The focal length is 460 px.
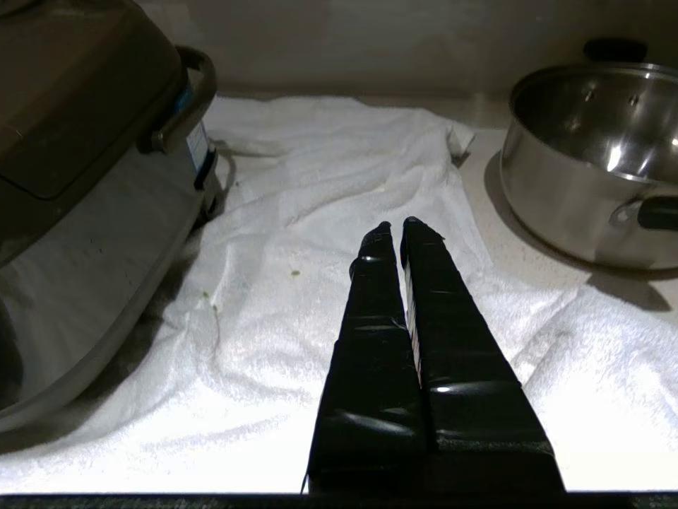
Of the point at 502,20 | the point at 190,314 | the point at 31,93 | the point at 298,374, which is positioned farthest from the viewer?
the point at 502,20

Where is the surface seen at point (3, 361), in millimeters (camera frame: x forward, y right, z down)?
(262, -185, 59)

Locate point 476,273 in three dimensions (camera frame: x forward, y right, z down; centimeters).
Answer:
(38.9, 12.0, 1.7)

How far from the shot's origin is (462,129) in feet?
1.81

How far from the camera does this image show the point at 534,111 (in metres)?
0.49

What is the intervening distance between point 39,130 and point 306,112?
393 millimetres

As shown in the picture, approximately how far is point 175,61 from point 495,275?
31.8 cm

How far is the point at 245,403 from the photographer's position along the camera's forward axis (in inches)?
13.09

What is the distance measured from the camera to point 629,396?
0.830ft

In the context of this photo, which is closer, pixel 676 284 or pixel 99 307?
pixel 99 307

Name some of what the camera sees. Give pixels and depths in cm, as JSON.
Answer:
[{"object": "cooker", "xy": [35, 183], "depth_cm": 25.6}]

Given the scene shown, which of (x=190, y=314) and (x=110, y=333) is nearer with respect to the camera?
(x=110, y=333)

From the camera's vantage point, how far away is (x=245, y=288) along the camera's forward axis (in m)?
0.41

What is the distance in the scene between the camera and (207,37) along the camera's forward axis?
2.107ft

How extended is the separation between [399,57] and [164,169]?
15.19 inches

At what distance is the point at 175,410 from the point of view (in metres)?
0.33

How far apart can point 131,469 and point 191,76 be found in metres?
0.32

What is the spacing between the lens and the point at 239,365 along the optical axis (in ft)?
1.17
